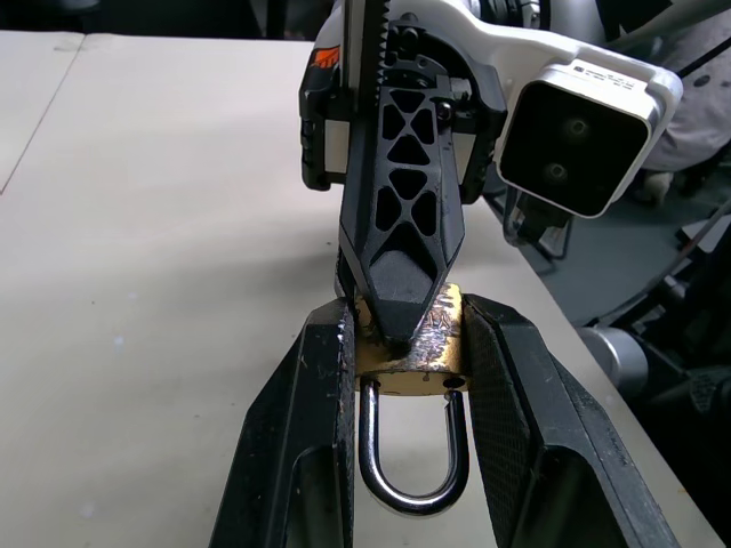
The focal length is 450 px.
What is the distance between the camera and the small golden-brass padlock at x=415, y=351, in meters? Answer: About 0.089 m.
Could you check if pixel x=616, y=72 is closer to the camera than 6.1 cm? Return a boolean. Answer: False
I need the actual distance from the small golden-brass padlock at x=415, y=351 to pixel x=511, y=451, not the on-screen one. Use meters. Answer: Close to 0.028 m.
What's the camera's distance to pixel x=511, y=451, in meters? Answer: It's roughly 0.066 m from the lens.
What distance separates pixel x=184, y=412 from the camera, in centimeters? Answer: About 21.7 cm.
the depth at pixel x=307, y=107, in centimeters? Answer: Estimated at 12.5 cm.
